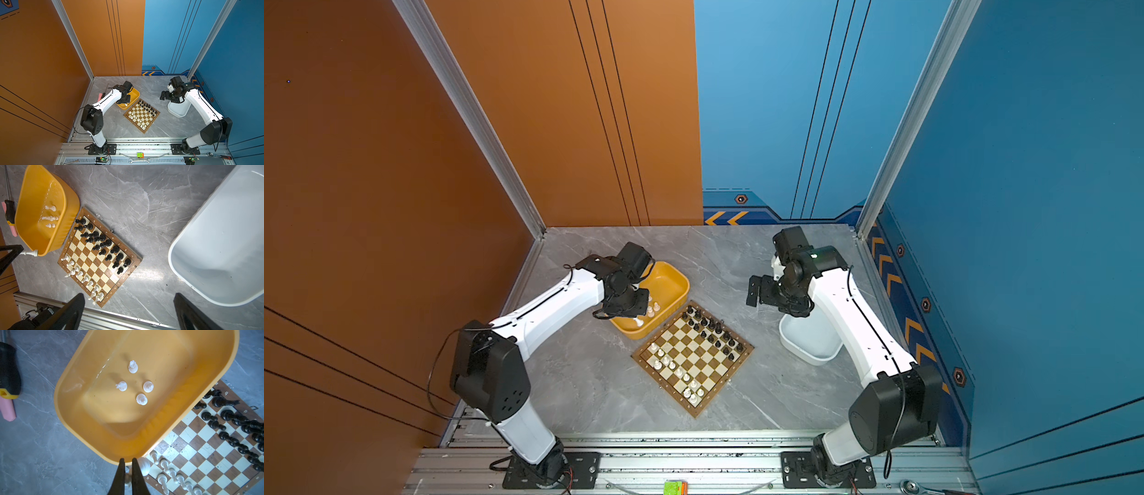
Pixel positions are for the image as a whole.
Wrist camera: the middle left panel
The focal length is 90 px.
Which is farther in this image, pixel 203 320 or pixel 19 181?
pixel 19 181

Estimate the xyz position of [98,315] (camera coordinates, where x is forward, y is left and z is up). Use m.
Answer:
(0.381, 0.126, -0.272)

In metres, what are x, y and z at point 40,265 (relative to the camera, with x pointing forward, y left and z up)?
(0.426, 0.406, -0.088)

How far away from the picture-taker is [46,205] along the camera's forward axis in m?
0.343

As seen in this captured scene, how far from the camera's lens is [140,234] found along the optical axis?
10.45 inches

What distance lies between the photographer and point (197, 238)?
0.224 meters

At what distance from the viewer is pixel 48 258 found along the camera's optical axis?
402 millimetres

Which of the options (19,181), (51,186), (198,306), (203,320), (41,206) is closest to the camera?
(203,320)

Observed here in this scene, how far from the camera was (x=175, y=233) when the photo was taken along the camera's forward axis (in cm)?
23.9

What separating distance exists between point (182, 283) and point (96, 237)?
0.277 m

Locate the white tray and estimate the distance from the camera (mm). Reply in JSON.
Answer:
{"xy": [214, 236], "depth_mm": 214}

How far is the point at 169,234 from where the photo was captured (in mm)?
243

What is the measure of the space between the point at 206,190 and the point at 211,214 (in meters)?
0.051

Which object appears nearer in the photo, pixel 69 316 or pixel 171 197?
pixel 69 316

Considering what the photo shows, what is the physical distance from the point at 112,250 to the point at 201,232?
22.3 centimetres

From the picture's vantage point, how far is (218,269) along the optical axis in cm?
22.3

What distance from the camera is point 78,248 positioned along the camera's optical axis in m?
0.321

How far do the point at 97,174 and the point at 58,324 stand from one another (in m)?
0.323
